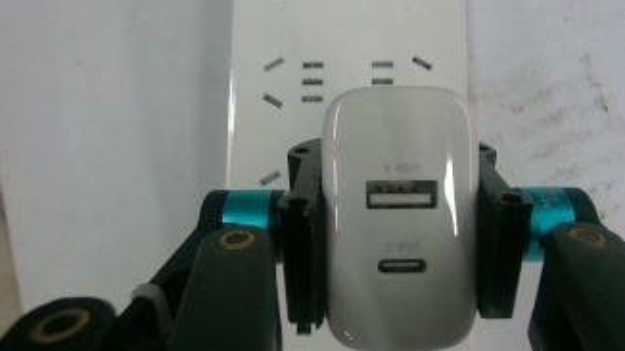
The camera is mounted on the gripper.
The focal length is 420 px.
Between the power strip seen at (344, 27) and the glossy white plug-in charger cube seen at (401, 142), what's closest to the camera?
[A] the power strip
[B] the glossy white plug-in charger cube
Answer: B
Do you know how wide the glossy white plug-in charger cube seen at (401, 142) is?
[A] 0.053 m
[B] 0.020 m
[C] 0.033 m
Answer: C
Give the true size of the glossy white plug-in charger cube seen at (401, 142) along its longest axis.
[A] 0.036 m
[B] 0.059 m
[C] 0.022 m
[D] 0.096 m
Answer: B
